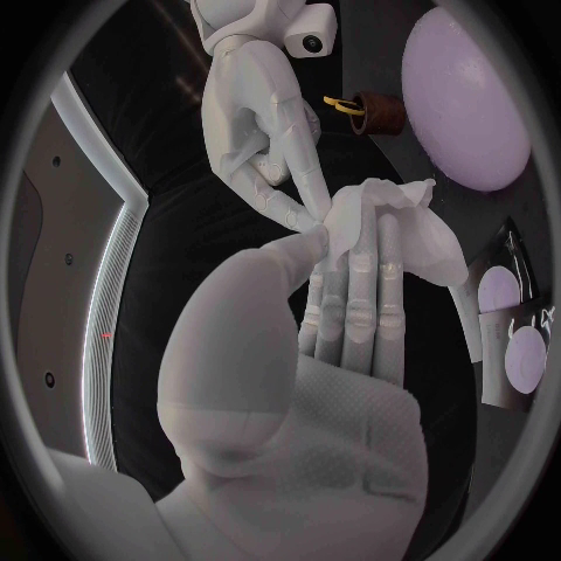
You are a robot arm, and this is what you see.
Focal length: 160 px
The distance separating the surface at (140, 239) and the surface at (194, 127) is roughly 33.6 inches.
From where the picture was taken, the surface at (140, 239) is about 40.7 inches away.
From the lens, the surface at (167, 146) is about 34.5 inches away.
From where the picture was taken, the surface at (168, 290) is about 29.8 inches away.
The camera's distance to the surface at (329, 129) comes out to 32.3 inches.
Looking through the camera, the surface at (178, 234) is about 34.5 inches away.
